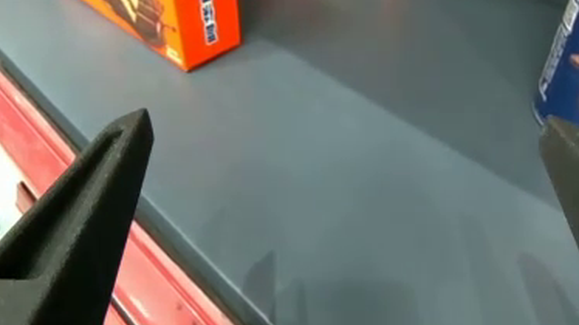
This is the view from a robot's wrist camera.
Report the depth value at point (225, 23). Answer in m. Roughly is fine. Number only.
0.29

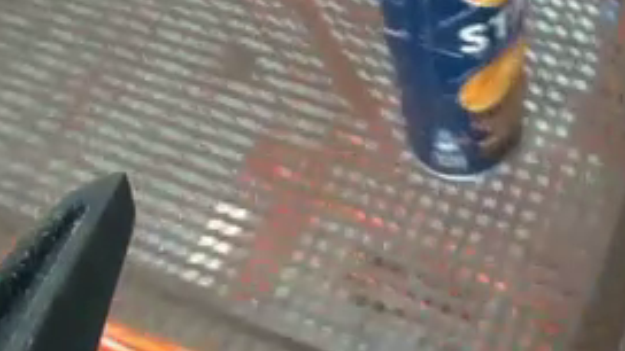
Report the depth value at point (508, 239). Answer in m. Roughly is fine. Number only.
0.39

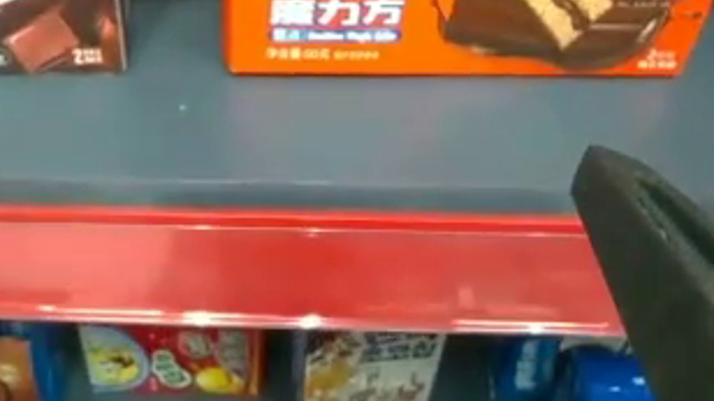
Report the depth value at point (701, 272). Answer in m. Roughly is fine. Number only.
0.11

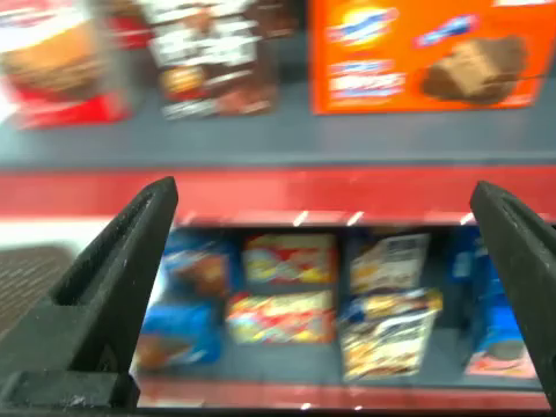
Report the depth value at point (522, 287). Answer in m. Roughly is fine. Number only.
0.10

